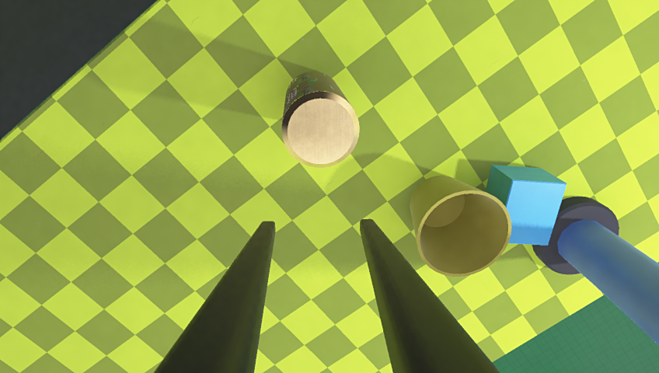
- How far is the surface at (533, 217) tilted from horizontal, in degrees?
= 0
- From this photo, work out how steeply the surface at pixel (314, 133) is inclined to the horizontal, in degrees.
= 0
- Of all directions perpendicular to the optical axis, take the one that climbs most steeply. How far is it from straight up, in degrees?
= 69
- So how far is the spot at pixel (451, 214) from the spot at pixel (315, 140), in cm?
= 23.3
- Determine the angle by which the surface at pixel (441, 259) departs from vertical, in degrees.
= 10
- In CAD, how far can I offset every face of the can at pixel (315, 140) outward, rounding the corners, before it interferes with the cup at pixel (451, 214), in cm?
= 10.4
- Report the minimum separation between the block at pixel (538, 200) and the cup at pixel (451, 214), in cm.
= 1.0
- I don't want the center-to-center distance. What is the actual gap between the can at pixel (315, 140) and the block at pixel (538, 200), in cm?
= 17.3
